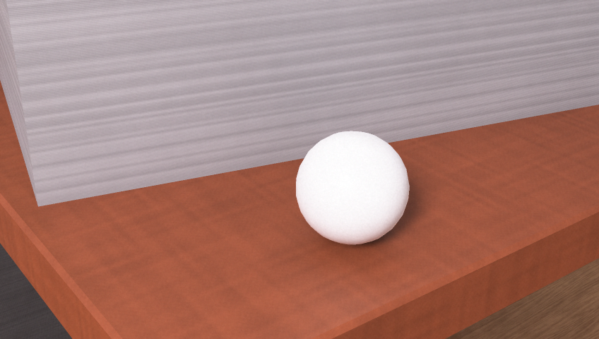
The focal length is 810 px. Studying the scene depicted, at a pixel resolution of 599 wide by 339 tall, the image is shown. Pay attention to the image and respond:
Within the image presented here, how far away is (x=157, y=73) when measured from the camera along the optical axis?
0.33 m

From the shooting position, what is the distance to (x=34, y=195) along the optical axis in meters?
0.34

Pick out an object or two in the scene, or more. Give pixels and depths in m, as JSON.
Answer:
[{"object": "ball", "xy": [352, 187], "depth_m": 0.285}]

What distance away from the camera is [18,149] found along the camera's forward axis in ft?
1.25

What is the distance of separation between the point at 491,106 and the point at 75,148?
20.6 cm

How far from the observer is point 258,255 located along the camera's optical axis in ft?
0.99

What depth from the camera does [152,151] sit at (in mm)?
344

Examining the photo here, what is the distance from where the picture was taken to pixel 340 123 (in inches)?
14.84

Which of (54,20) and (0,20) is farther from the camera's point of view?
(0,20)

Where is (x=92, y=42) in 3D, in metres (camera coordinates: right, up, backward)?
(-0.080, 0.049, -0.314)

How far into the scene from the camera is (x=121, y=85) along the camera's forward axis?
1.068 ft

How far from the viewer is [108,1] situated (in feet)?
1.01

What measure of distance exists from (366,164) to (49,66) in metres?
0.13

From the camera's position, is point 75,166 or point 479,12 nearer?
point 75,166

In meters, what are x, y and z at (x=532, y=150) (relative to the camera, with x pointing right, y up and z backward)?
(0.112, 0.009, -0.388)

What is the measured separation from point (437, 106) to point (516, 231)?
0.311ft

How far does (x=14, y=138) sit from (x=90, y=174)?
0.252 ft
